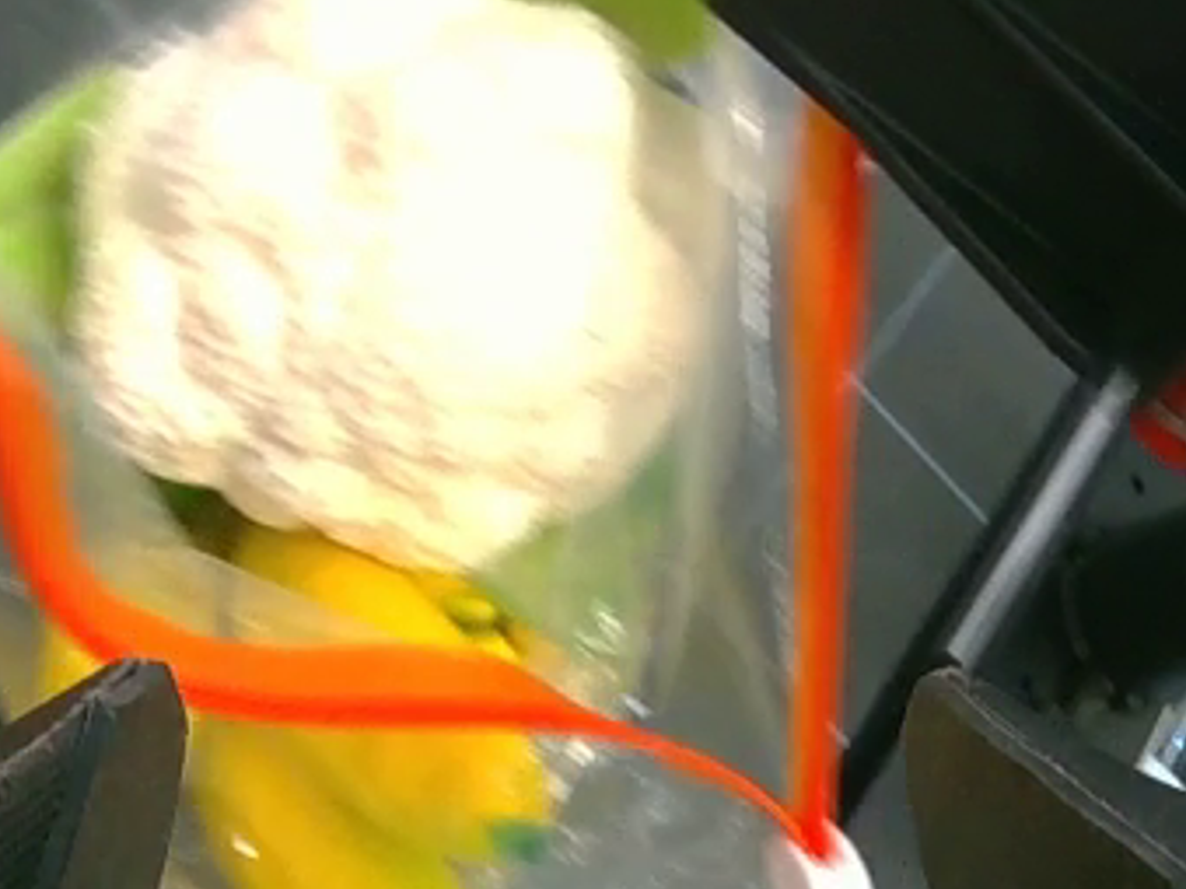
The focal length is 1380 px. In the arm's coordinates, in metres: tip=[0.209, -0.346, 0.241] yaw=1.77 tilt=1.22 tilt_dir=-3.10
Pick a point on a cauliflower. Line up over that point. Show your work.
Cauliflower: pixel (386, 299)
Where the gripper would land: (351, 783)
Error right in the image: about -0.007 m (as if seen from straight overhead; perspective puts the point's pixel right of the landing spot)
Error up in the image: about 0.067 m
Image right, in the arm's axes = (cos(yaw), sin(yaw)) = (cos(1.77), sin(1.77)) = (-0.198, 0.980)
Image up, in the arm's axes = (-sin(yaw), cos(yaw)) = (-0.980, -0.198)
Move = error right * image right + error up * image up = -0.007 * (-0.198, 0.980) + 0.067 * (-0.980, -0.198) = (-0.064, -0.020) m
Goal = tip + move = (0.209, -0.346) + (-0.064, -0.020) = (0.145, -0.366) m
Length of the move = sqrt((-0.064)^2 + (-0.020)^2) = 0.067 m
Lined up before the move (within 0.02 m)? 0.067 >= 0.02, so no
